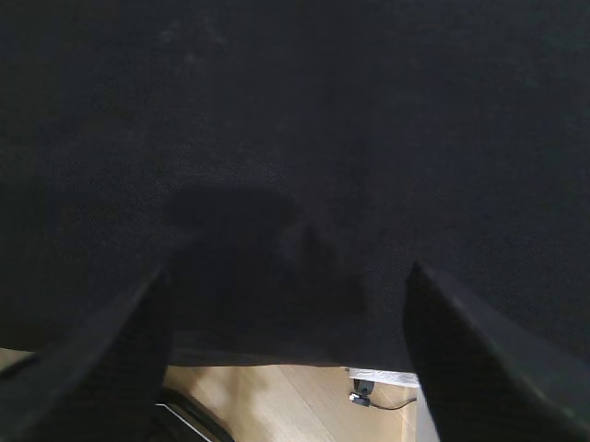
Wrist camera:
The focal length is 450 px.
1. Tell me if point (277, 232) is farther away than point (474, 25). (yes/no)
no
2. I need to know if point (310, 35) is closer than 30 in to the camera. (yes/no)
yes
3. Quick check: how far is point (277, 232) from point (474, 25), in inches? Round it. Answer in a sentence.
The vector from point (277, 232) to point (474, 25) has a length of 8 in.
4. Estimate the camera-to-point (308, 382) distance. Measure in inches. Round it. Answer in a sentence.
Along the camera's viewing axis, point (308, 382) is 11 in out.
